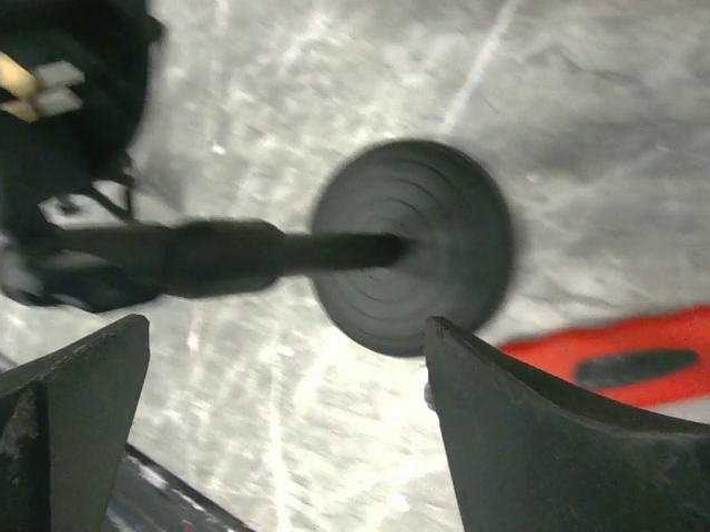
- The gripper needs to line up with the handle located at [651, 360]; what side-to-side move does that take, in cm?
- 13.4 cm to the right
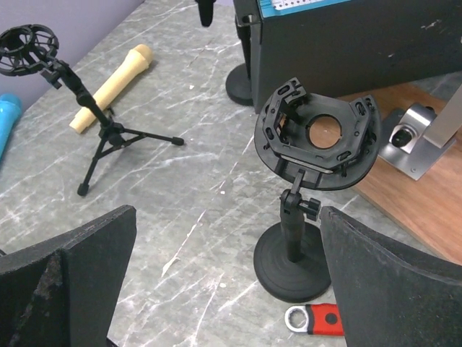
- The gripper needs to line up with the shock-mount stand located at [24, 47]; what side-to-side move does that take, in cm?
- 29.1 cm to the left
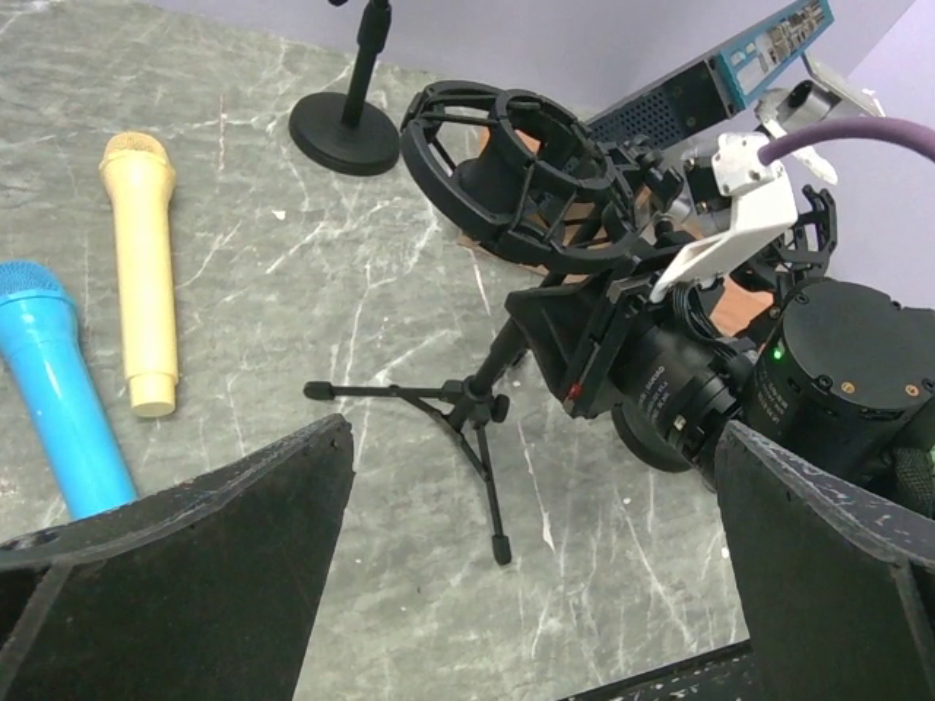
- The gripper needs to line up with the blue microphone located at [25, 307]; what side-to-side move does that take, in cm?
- 32.4 cm to the left
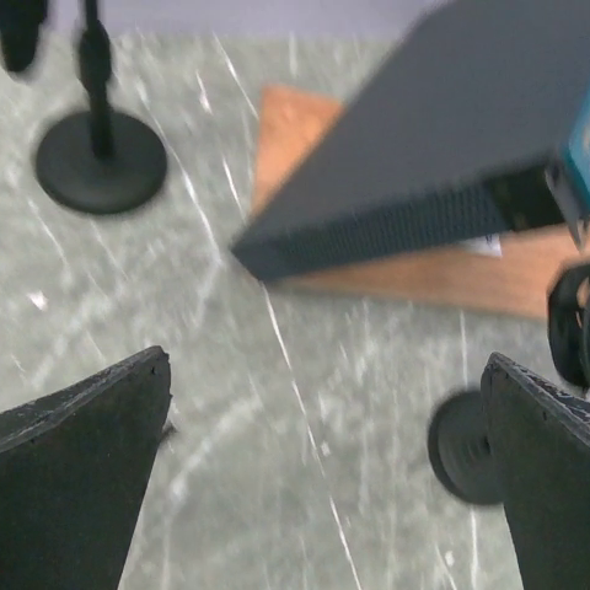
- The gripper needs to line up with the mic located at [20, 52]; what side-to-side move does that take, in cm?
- 17.3 cm to the left
